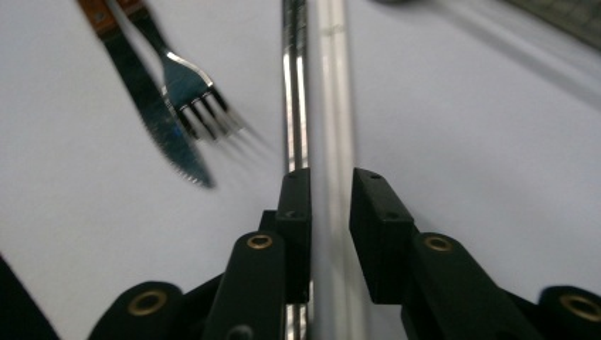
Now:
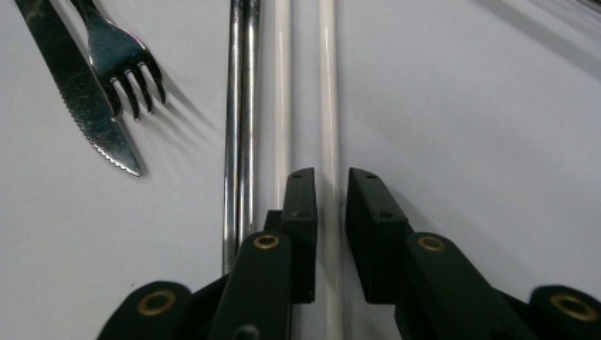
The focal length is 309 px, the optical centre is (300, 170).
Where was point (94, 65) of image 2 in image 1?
[167, 95]
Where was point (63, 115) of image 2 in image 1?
[141, 137]
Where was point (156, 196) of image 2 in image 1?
[224, 205]
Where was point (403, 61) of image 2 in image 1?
[429, 93]
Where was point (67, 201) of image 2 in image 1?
[147, 210]
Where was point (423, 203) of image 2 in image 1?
[453, 212]
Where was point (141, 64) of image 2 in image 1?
[206, 94]
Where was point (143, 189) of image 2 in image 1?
[212, 199]
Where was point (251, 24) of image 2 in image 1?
[300, 62]
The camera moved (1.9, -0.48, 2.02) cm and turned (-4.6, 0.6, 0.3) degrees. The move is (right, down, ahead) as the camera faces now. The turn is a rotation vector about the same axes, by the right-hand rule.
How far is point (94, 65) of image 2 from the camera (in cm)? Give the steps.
In image 1: (167, 95)
Lens distortion: small
Without the rotation = (167, 95) rotated by (4.6, -0.6, -0.3) degrees = (160, 68)
Parallax in x = 160 - 94 = 66 px
Pixels from centre = 160 - 300 = -140 px
Depth = (focal length · move right - pixels from centre · move ahead) / parallax = (309 · 1.9 - (-140) · 2.02) / 66 = (587.1 - (-282.8)) / 66 = 869.9 / 66 = 13.2 cm
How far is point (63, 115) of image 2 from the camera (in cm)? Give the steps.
In image 1: (141, 137)
Lens distortion: small
Without the rotation = (141, 137) rotated by (4.6, -0.6, -0.3) degrees = (135, 112)
Parallax in x = 135 - 63 = 72 px
Pixels from centre = 135 - 300 = -165 px
Depth = (focal length · move right - pixels from centre · move ahead) / parallax = (309 · 1.9 - (-165) · 2.02) / 72 = (587.1 - (-333.3)) / 72 = 920.4 / 72 = 12.8 cm
